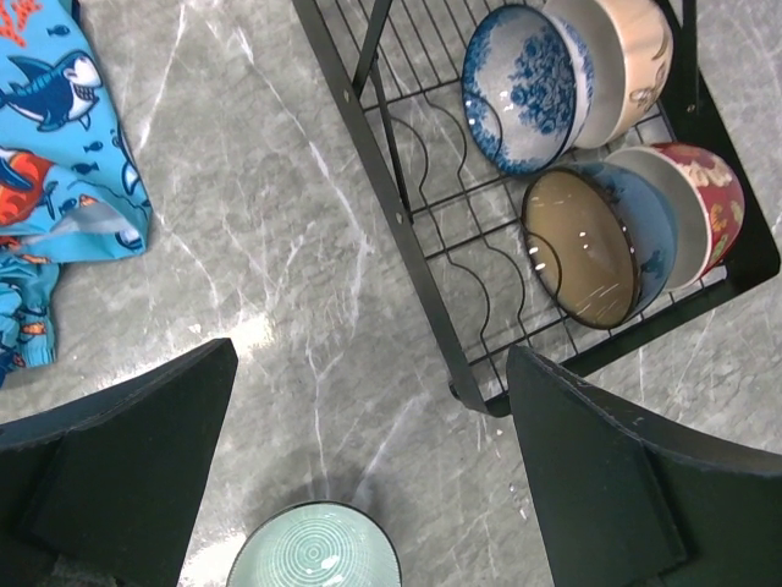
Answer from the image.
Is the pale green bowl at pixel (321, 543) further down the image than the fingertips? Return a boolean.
true

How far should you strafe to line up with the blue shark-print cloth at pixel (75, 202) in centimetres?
left by 20.2

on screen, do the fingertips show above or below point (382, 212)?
below

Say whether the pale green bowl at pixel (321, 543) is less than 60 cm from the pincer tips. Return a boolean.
true

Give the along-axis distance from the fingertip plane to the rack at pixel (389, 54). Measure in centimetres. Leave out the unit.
34.0

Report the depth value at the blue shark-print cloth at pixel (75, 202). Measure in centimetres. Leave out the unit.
31.1

